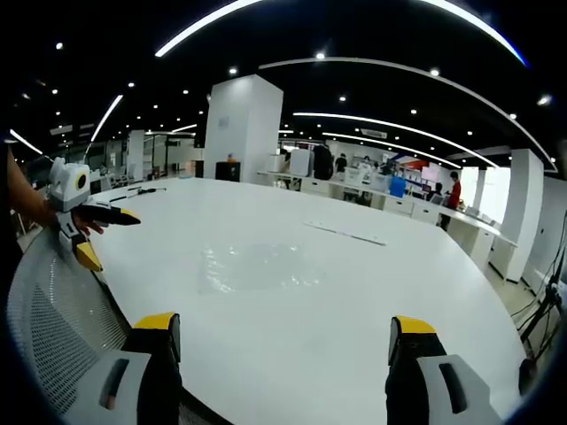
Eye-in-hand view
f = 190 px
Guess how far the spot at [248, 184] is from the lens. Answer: The spot at [248, 184] sits about 146.0 centimeters away.
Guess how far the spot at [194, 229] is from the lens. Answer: The spot at [194, 229] sits about 51.7 centimeters away.
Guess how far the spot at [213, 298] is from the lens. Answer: The spot at [213, 298] sits about 27.0 centimeters away.
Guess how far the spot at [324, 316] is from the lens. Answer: The spot at [324, 316] sits about 26.0 centimeters away.
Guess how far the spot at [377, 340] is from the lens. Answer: The spot at [377, 340] sits about 20.8 centimeters away.
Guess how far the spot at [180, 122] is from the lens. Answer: The spot at [180, 122] sits about 479.8 centimeters away.
